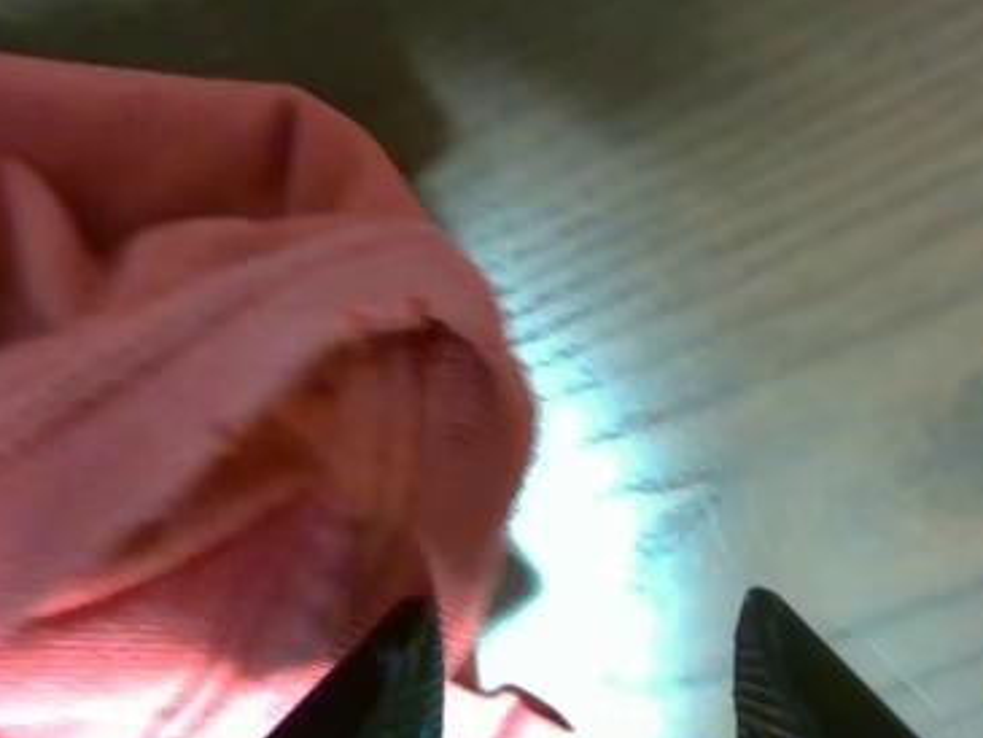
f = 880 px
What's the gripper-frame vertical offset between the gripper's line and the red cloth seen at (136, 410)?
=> Shift 0.8 in up to line up.
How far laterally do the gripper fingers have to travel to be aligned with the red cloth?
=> From here, 2.1 in left.
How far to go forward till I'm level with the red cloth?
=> 0.7 in from the fingertips.
